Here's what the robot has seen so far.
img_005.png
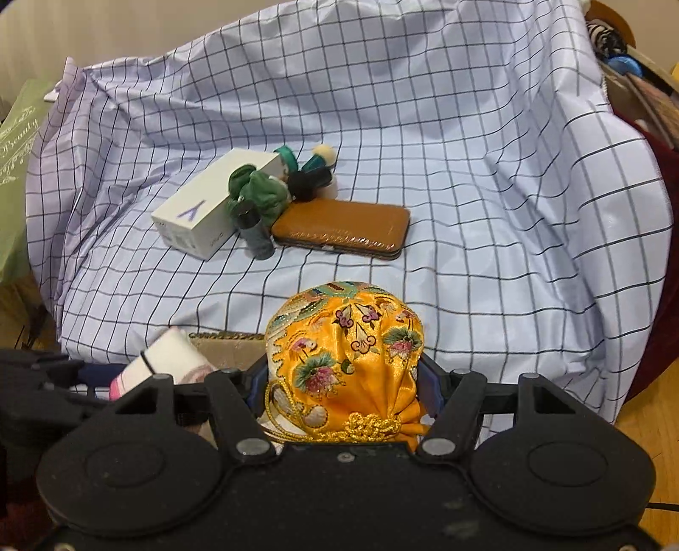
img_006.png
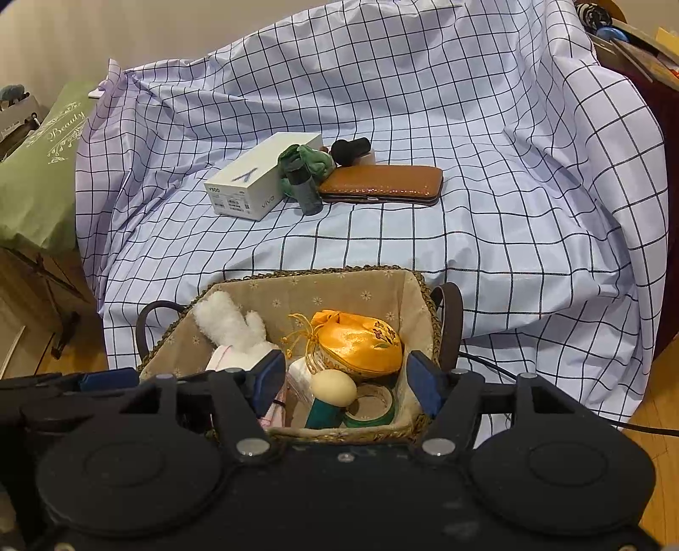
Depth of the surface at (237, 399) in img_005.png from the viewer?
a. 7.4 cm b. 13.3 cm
a
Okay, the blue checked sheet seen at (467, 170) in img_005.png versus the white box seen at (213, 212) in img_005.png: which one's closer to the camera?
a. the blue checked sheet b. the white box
b
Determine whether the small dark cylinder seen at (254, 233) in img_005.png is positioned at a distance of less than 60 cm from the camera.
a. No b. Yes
b
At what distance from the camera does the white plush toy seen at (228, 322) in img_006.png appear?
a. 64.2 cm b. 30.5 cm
b
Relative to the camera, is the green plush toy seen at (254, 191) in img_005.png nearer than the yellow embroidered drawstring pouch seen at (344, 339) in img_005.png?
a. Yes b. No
b
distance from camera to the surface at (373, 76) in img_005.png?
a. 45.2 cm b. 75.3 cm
a
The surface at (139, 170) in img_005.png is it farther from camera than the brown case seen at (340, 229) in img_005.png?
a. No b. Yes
b
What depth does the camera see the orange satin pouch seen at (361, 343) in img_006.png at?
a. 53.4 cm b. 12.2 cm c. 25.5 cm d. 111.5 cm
c
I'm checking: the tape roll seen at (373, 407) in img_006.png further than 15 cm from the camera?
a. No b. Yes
b
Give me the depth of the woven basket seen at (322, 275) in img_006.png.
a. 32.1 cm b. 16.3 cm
a
